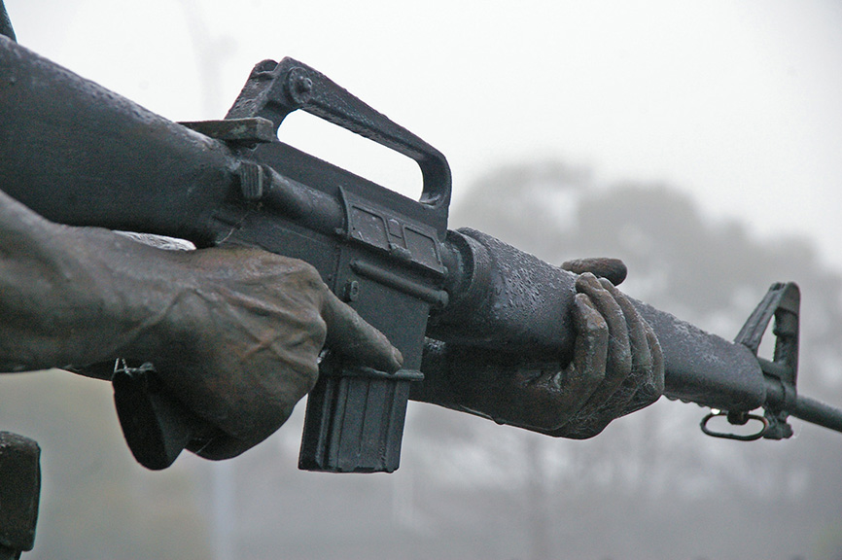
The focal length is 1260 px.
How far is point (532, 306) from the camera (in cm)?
109.7
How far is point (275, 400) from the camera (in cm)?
79.6
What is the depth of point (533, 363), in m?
1.143
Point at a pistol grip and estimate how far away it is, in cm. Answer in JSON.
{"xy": [153, 419], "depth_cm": 83.5}
